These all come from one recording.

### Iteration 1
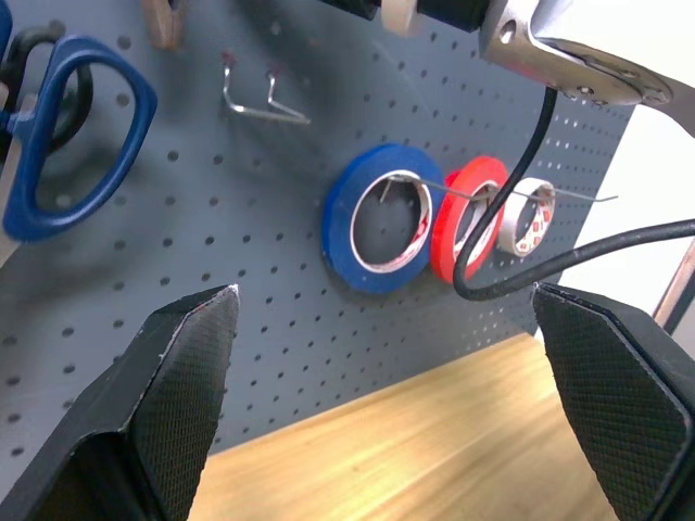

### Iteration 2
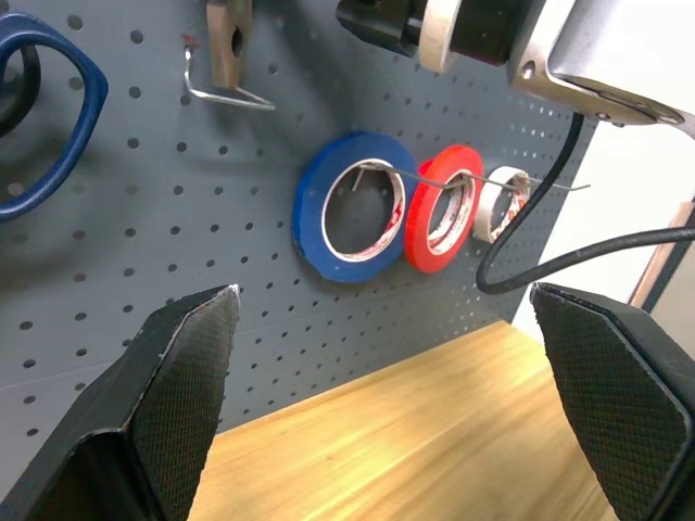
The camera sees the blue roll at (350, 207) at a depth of 322 mm.
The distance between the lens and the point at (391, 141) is 309 mm.
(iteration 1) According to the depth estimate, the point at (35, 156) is 139 mm from the camera.
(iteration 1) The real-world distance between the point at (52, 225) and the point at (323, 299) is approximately 202 mm.
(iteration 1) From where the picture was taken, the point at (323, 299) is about 329 mm away.
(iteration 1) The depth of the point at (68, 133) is 175 mm.
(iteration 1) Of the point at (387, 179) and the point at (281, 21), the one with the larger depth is the point at (387, 179).
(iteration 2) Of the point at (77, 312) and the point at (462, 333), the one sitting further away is the point at (462, 333).
